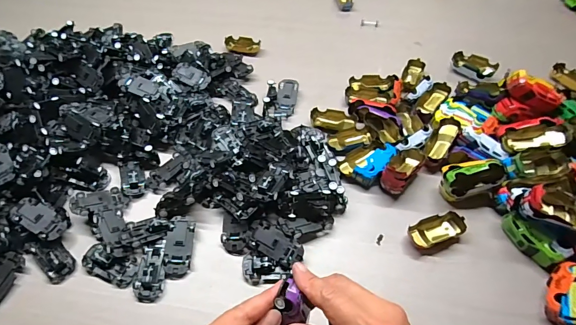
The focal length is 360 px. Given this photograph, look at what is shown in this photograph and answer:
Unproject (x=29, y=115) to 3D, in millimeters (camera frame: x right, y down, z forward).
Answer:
(-332, -60, 429)

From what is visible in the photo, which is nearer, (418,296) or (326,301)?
(326,301)

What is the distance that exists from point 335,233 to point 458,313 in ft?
0.463

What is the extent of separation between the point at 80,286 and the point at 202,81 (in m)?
0.317

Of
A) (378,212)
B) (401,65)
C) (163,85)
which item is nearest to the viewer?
(378,212)

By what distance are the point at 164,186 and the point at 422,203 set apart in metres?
0.320

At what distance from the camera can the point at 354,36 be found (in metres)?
0.655

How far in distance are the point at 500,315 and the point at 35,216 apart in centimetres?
50.3

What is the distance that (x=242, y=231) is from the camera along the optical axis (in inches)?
15.70

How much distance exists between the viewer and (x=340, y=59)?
613mm

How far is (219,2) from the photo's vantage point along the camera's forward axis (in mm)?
724

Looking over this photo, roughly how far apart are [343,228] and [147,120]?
0.296m

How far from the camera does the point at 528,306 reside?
37.4 centimetres

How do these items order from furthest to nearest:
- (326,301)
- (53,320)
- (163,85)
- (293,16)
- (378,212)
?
(293,16), (163,85), (378,212), (53,320), (326,301)

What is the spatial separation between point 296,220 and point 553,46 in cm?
56.6

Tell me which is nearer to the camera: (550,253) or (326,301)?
(326,301)

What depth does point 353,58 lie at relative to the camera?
0.617m

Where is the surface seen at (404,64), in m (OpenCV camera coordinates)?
(0.186, -0.158, 0.589)

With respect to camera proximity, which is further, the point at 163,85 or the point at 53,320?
the point at 163,85

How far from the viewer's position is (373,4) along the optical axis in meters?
0.703

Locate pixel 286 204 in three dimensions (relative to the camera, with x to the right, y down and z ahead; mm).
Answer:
(-3, 47, 399)

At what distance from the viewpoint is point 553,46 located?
0.642m

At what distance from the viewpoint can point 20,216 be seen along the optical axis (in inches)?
15.01
